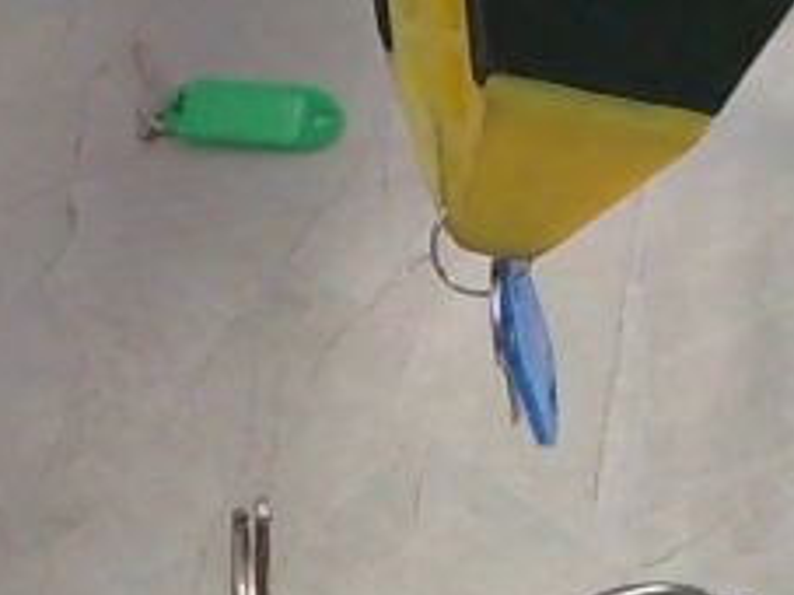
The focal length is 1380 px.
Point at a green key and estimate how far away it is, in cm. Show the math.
Pixel: (211, 113)
Opposite edges: (167, 108), (345, 122)
Size in pixels = √((345 − 167)² + (122 − 108)²) = 179 px
Real size ≈ 4.9 cm
Distance from the camera = focal length × real size ÷ size in pixels = 1380 × 4.9 ÷ 179 = 37.8 cm
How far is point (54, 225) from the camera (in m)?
0.362
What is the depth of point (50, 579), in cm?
30.1
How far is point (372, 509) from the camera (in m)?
0.305
